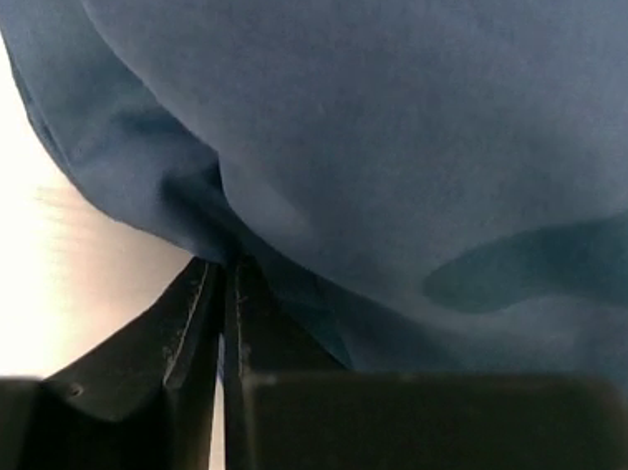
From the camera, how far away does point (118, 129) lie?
0.415ft

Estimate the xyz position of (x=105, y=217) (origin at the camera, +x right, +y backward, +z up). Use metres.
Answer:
(-0.045, -0.135, 0.004)

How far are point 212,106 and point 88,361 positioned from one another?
0.05m

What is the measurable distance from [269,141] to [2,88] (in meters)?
0.06

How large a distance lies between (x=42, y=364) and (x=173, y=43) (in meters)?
0.08

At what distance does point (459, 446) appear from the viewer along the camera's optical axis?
0.110ft

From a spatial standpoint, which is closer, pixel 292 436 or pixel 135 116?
pixel 292 436

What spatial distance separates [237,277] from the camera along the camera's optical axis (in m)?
0.12

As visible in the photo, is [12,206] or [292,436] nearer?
[292,436]

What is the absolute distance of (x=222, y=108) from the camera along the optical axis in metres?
0.11

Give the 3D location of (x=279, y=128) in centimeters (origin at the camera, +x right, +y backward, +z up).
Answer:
(-0.6, -11.5, 1.9)

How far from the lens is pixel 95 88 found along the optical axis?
0.403 ft

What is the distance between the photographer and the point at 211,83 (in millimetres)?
111

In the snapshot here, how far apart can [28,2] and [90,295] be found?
0.06m

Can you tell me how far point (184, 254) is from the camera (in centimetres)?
14.2

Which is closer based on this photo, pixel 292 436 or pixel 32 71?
pixel 292 436

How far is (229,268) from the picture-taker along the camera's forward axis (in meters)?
0.13
